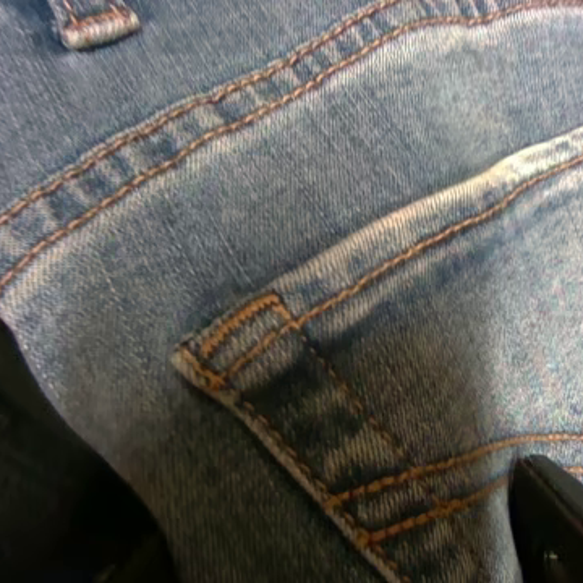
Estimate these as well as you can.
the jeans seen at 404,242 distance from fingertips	45 mm
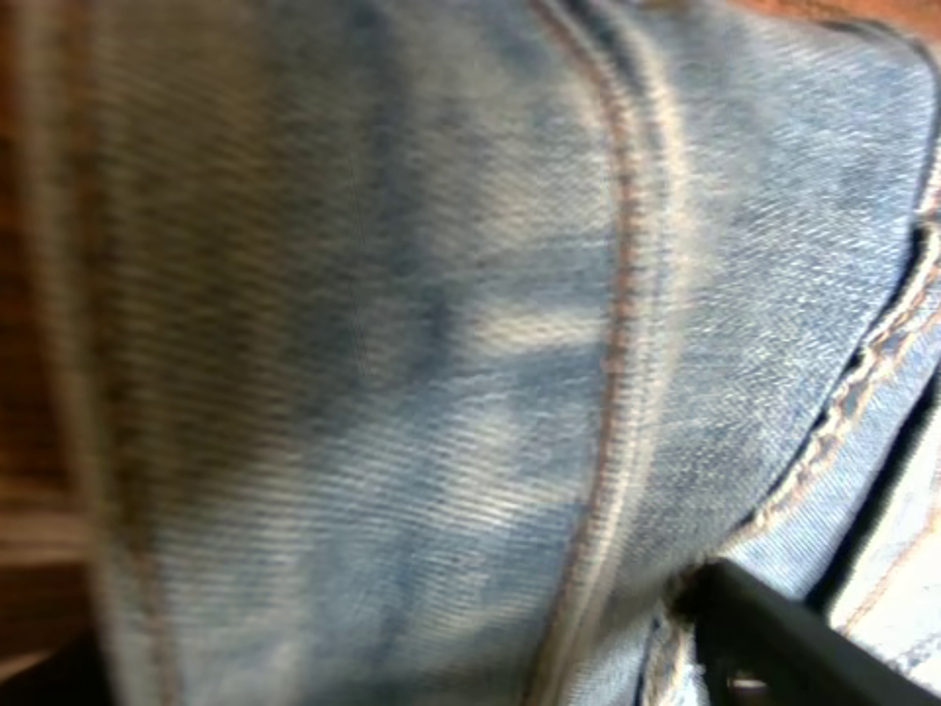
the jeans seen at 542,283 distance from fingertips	48 mm
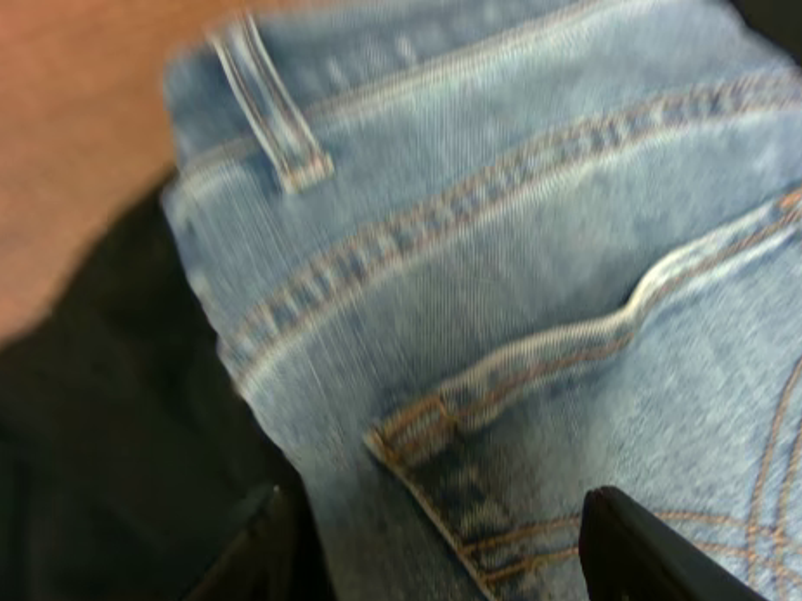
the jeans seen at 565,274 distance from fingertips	71 mm
